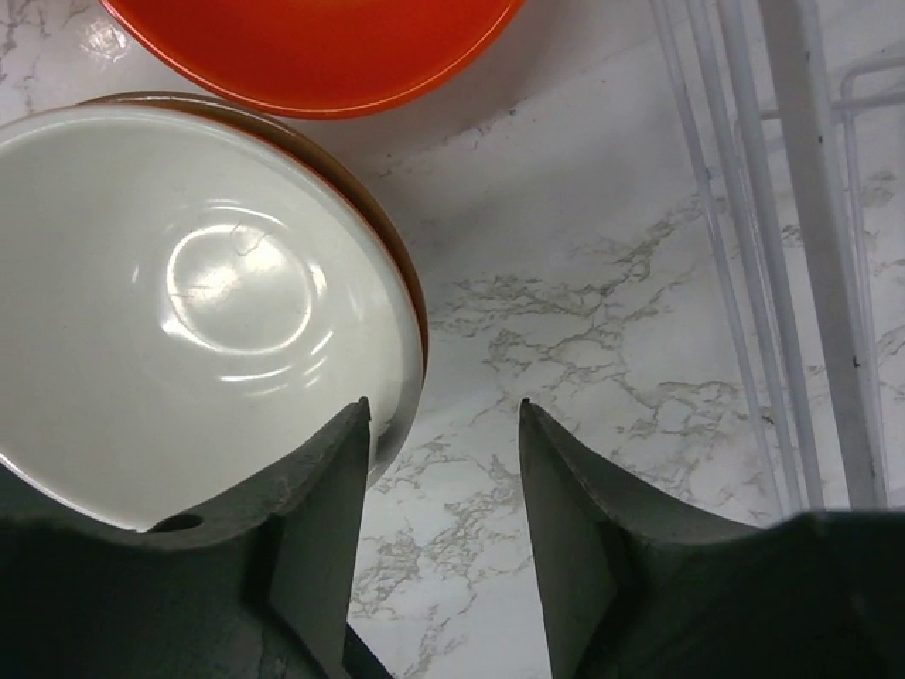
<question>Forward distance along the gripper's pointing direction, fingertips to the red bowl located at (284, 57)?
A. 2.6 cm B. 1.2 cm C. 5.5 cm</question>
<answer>C.</answer>
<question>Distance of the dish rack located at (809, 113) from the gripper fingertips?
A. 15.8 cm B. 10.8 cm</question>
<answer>A.</answer>
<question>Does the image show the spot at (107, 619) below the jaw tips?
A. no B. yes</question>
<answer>B.</answer>
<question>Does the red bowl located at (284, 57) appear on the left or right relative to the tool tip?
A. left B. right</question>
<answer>A.</answer>
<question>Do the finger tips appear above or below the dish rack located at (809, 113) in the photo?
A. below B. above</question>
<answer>A.</answer>
